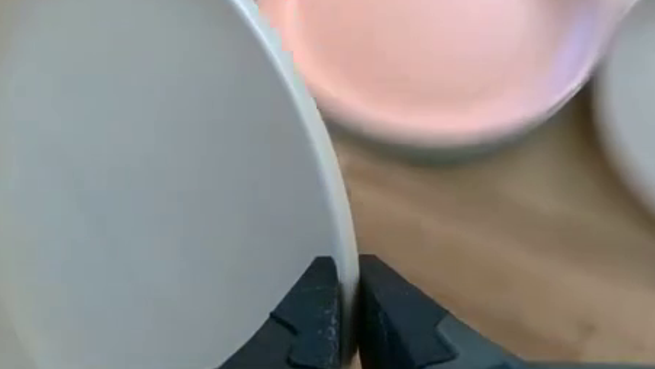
Q1. Which one is closer to the lens, the surface at (647, 252) or the salmon pink plate @ (424, 37), in this image?
A1. the salmon pink plate @ (424, 37)

Q2. Compare the depth of the surface at (648, 25) and the surface at (112, 222); which is closer to the camera?
A2. the surface at (112, 222)

Q3. What's the depth to the surface at (156, 163) in m?
A3. approx. 0.141 meters

Q4. At what distance from the camera does the surface at (80, 157) appear in m?
A4. approx. 0.153 meters

Q5. Quick one: depth of the surface at (564, 61) in m?
A5. approx. 0.255 meters

Q6. How far away does the surface at (381, 284) sit from the point where this was shot in m?
A6. approx. 0.088 meters

